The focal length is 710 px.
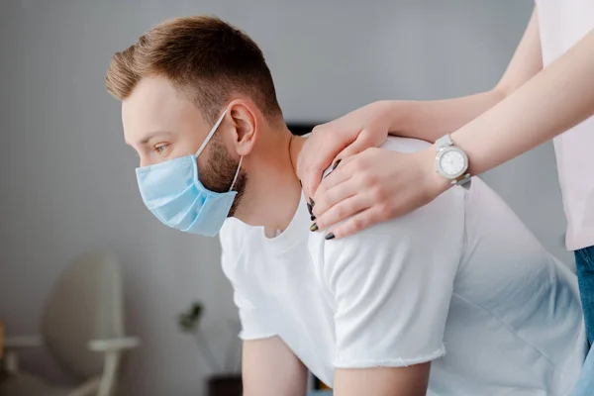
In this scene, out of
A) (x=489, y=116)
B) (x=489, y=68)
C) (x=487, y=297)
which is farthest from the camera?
(x=489, y=68)

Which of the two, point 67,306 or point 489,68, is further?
point 489,68

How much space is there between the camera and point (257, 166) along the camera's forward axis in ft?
4.17

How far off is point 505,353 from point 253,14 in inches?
145

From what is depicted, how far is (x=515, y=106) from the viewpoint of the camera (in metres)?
0.87

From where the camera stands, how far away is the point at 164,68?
1.25 meters

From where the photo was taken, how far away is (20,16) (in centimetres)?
414

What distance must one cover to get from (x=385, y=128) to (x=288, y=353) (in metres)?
0.54

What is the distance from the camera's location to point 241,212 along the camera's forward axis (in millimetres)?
1294

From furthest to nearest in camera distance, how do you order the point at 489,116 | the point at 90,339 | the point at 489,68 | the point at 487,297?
the point at 489,68 > the point at 90,339 > the point at 487,297 > the point at 489,116

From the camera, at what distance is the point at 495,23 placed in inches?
197

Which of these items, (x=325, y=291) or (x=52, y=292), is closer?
(x=325, y=291)

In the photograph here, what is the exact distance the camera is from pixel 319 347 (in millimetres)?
1294

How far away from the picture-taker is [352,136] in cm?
113

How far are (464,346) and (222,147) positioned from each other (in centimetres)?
53

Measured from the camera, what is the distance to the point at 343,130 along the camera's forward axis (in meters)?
1.14

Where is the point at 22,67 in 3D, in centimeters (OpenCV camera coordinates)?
(-160, -76, 414)

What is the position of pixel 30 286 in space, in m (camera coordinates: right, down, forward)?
(-1.53, 0.51, 4.07)

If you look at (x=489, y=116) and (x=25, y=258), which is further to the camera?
(x=25, y=258)

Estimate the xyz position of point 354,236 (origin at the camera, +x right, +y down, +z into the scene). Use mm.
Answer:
(83, 55, 1014)

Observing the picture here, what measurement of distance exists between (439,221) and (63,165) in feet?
11.5

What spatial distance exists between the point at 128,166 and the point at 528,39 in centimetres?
326

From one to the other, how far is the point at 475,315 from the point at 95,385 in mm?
2625
